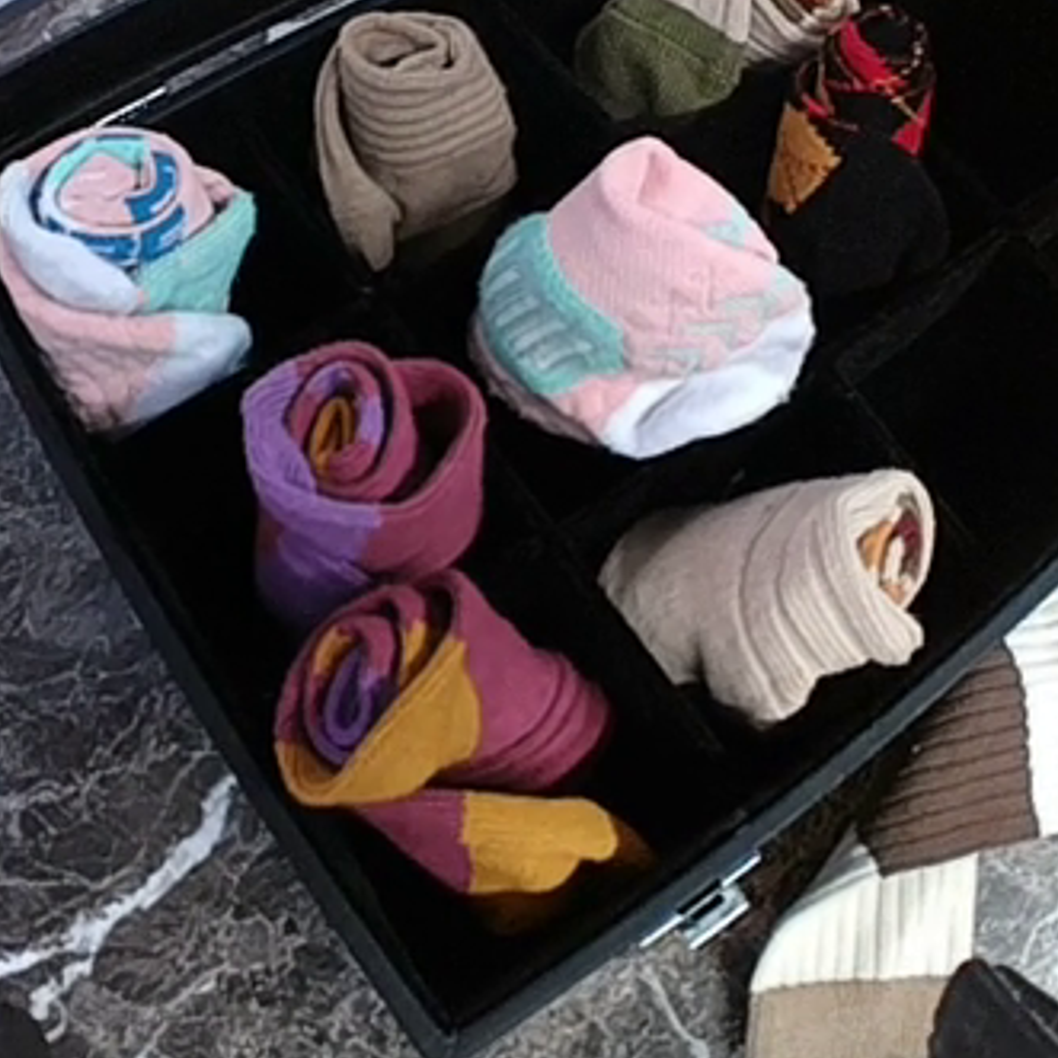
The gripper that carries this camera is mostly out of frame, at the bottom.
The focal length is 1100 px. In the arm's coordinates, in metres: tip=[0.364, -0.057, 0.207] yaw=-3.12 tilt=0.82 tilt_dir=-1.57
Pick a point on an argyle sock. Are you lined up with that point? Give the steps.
Argyle sock: pixel (855, 215)
Where the gripper would land if it went straight down: (475, 982)
Offset right in the image ≈ 0.107 m
Offset up in the image ≈ 0.189 m
Image right, in the arm's axes = (cos(yaw), sin(yaw)) = (cos(-3.12), sin(-3.12)) = (-1.000, -0.022)
Image up, in the arm's axes = (-sin(yaw), cos(yaw)) = (0.022, -1.000)
Move = offset right * image right + offset up * image up = 0.107 * (-1.000, -0.022) + 0.189 * (0.022, -1.000) = (-0.103, -0.191) m
Target = tip + move = (0.364, -0.057) + (-0.103, -0.191) = (0.261, -0.248) m
Distance to move = sqrt((-0.103)^2 + (-0.191)^2) = 0.217 m
Lined up (within 0.02 m)? 0.217 >= 0.02, so no
